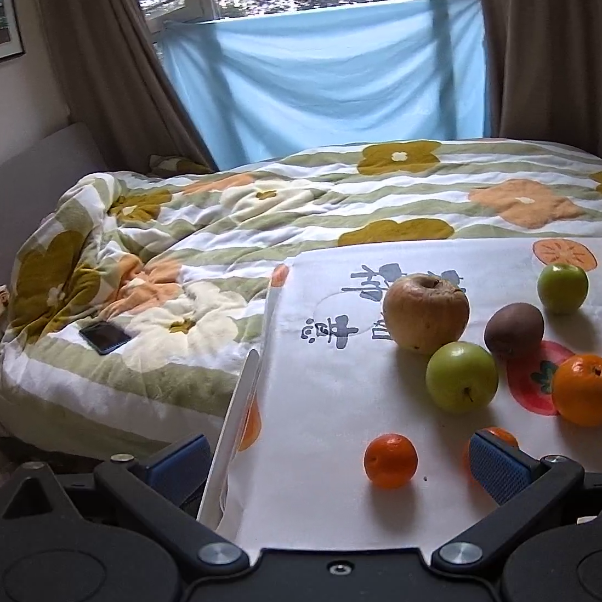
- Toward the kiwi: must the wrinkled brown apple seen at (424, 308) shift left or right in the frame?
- Right
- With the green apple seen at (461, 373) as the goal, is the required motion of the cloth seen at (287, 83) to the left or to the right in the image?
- Right
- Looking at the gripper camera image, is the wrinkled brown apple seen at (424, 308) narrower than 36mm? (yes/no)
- No
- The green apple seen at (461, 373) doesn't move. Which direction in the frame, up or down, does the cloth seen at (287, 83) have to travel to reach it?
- Down
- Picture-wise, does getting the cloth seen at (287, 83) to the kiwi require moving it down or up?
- Down
